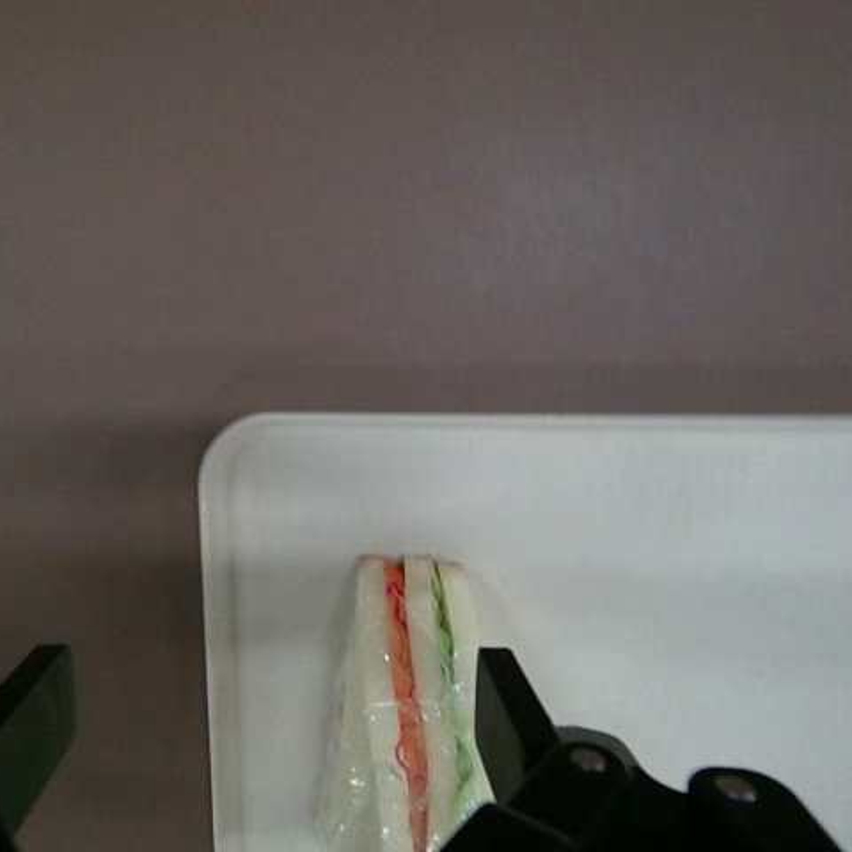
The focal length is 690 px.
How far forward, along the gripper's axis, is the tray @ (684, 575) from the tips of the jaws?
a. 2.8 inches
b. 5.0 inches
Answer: b. 5.0 inches
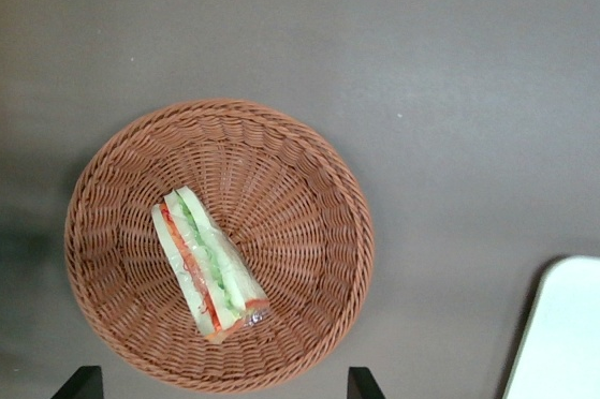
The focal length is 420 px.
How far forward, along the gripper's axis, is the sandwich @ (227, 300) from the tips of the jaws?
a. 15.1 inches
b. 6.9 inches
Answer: b. 6.9 inches
